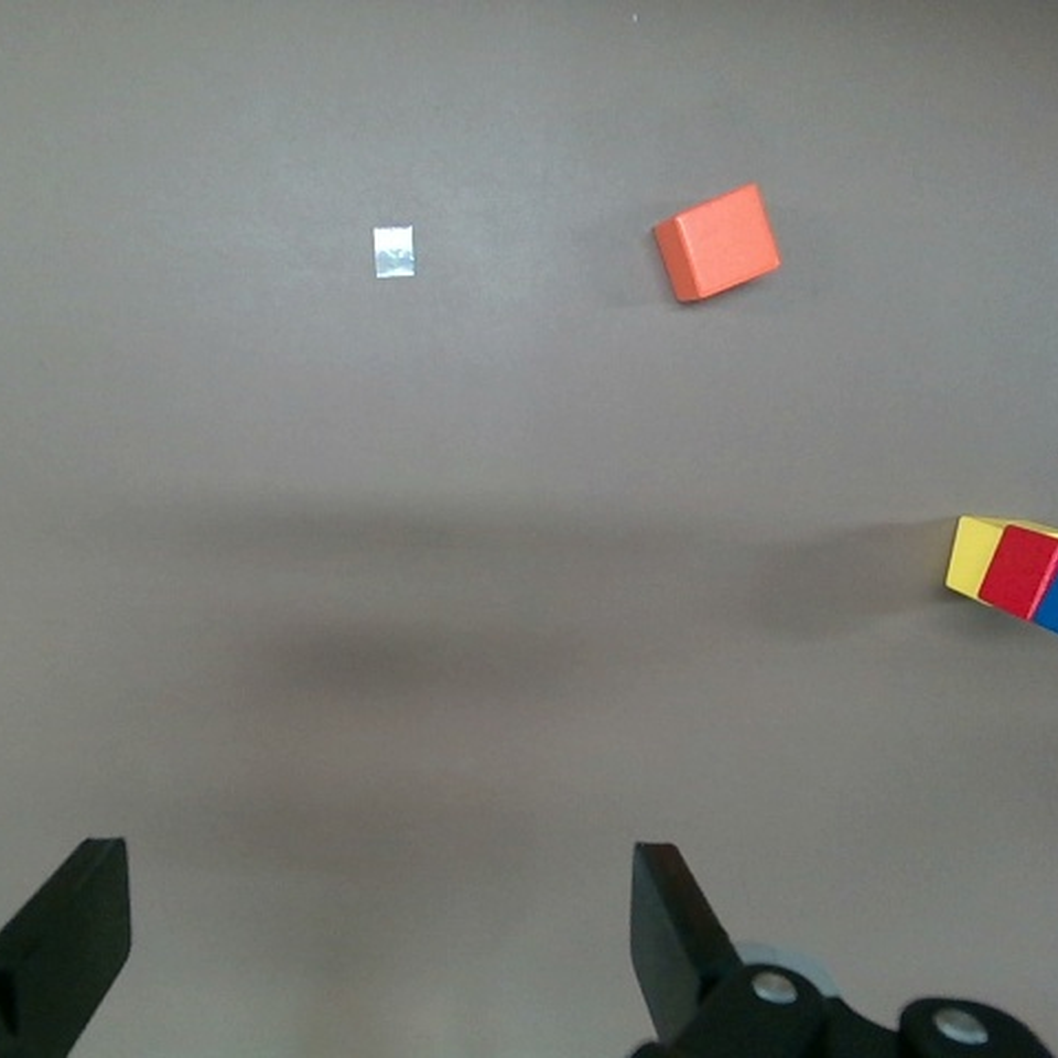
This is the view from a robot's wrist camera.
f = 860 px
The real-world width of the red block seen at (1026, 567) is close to 37 millimeters.
